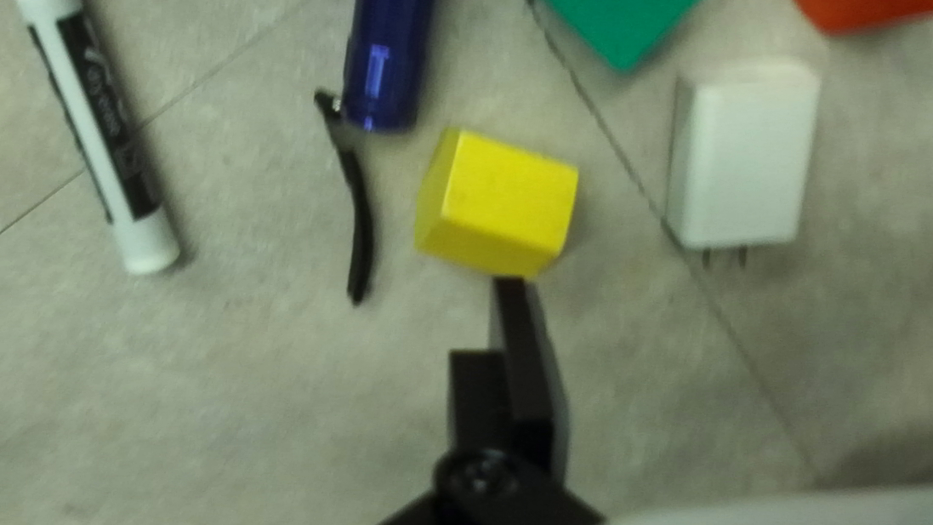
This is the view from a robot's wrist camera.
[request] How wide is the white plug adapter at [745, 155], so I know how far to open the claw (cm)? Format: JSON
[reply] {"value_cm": 4.3}
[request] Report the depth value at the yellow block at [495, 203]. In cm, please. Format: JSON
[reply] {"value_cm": 27.2}
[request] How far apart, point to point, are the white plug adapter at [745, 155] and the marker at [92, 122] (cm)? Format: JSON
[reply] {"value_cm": 19.9}
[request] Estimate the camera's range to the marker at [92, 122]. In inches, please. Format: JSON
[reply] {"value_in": 10.6}
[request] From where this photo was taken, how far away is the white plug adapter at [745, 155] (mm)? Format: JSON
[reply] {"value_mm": 283}
